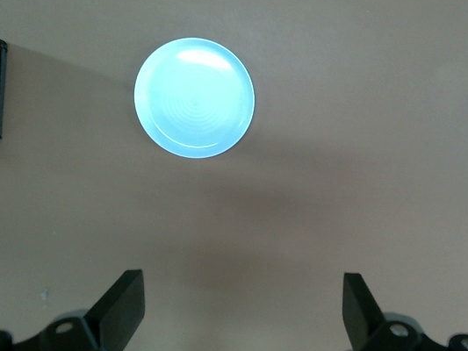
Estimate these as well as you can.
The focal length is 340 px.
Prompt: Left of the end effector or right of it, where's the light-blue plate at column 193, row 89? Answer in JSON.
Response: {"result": "left"}

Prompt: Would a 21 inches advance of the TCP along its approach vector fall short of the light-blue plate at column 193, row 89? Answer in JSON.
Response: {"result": false}

